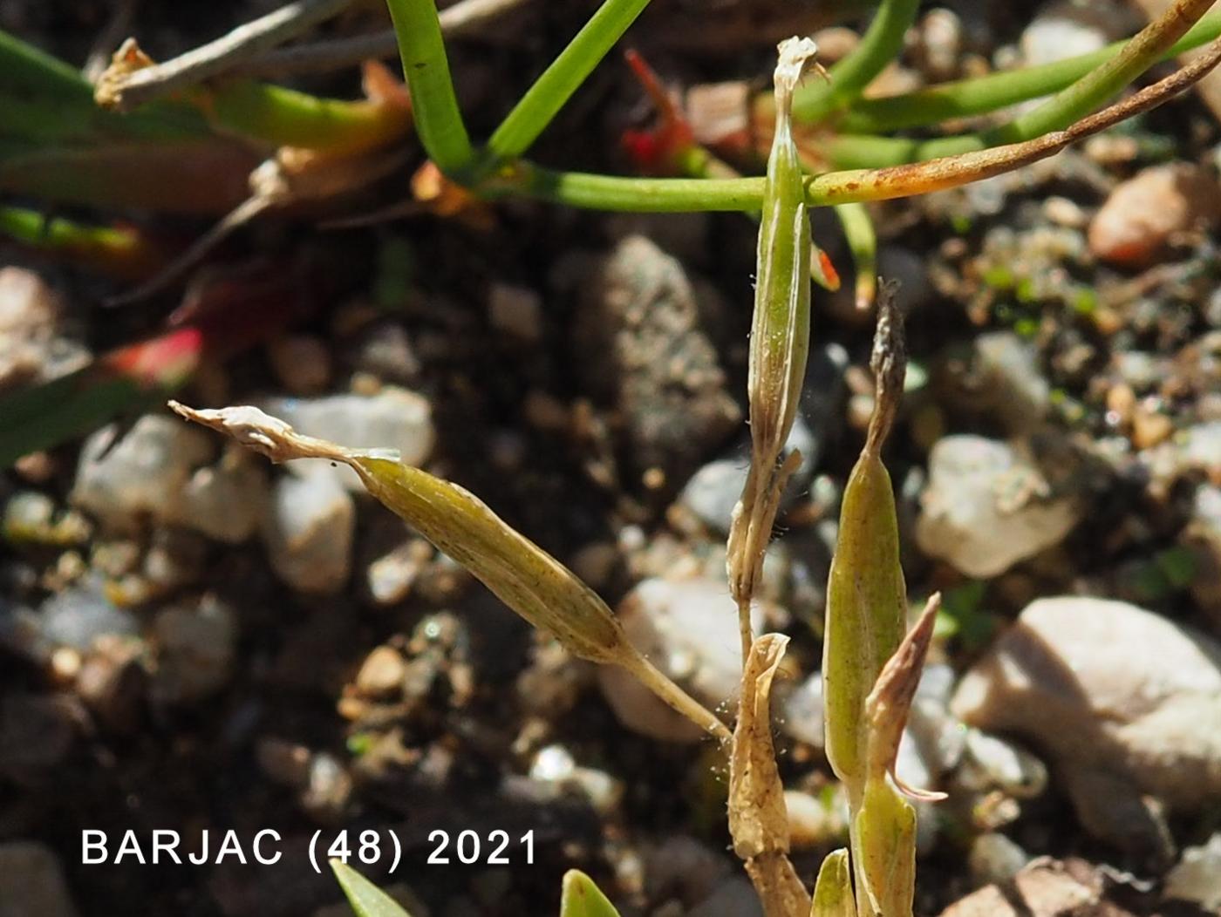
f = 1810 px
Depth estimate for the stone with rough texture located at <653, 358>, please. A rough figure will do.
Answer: 7 cm.
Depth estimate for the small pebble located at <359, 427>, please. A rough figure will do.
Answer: 7 cm.
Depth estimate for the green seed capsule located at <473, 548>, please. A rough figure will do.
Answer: 5 cm.
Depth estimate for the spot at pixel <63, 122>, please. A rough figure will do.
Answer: 7 cm.
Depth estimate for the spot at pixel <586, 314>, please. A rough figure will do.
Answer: 7 cm.
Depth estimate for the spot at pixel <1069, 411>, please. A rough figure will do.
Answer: 7 cm.
